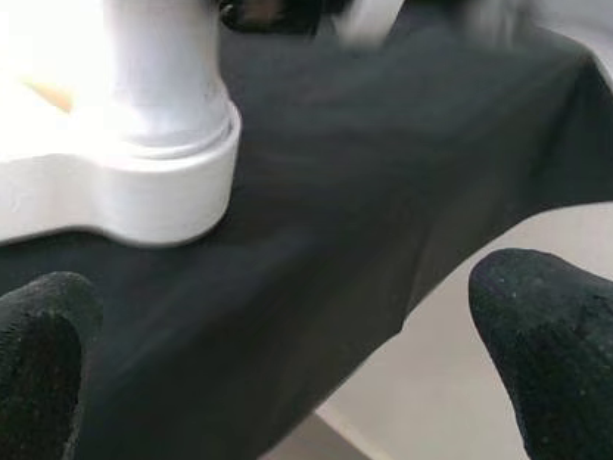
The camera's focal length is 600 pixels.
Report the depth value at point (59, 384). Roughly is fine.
About 8 cm.

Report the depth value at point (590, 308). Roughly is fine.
About 8 cm.

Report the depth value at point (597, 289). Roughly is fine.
About 8 cm.

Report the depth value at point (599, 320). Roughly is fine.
About 8 cm.

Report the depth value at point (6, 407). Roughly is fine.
About 7 cm.

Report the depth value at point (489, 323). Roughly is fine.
About 10 cm.

